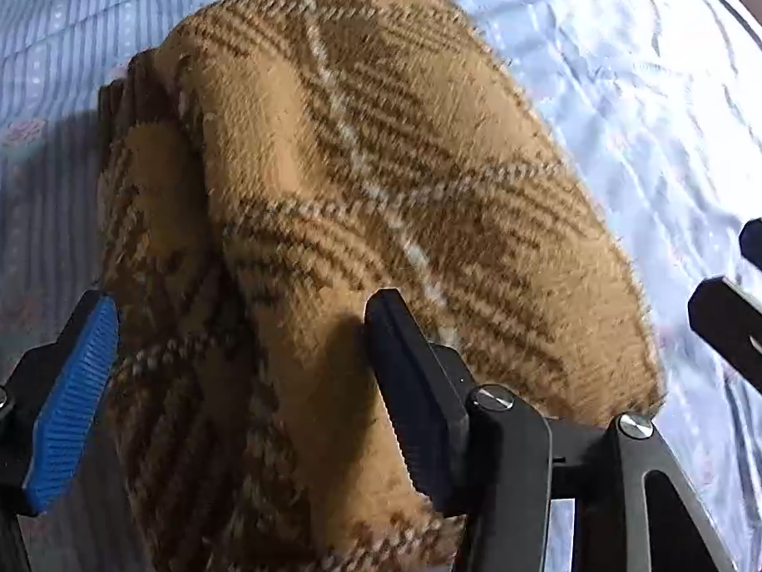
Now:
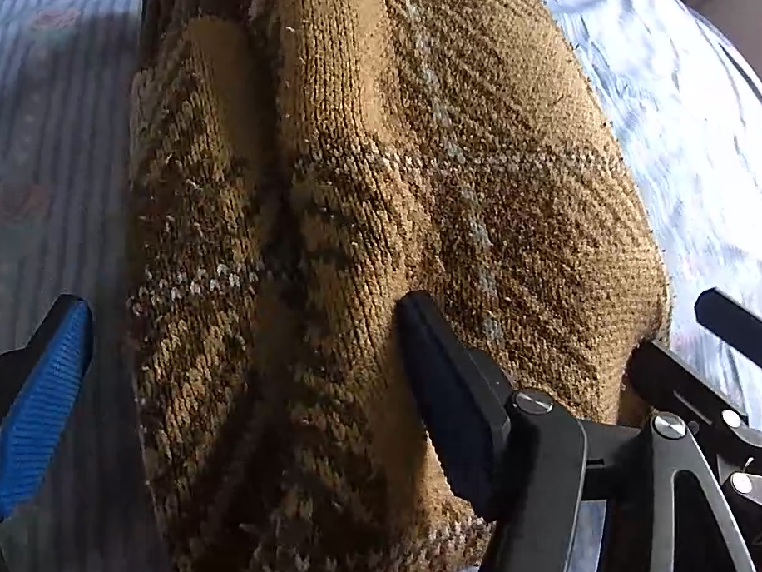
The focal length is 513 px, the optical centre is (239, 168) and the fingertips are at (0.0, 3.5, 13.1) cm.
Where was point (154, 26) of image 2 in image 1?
[108, 129]
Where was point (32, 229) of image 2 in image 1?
[31, 331]
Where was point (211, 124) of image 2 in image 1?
[152, 222]
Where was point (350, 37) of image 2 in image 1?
[263, 116]
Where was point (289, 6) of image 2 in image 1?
[206, 97]
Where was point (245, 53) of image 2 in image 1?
[179, 148]
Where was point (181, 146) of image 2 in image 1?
[129, 246]
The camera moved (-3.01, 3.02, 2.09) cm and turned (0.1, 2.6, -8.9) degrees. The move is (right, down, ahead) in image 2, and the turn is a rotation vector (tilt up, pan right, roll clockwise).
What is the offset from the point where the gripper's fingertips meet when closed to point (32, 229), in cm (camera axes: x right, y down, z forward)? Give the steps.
Match in image 1: (31, 331)
Lens distortion: too large to triangulate
Depth ≈ 15.2 cm
Right of the camera ≈ -6.6 cm
Down from the camera ≈ 1.9 cm
From the fingertips = (right, down, depth) − fingertips = (-6.6, 1.9, 15.2) − (0.0, 3.5, 13.1) = (-6.6, -1.6, 2.1) cm
Is that point where the fingertips would close? no
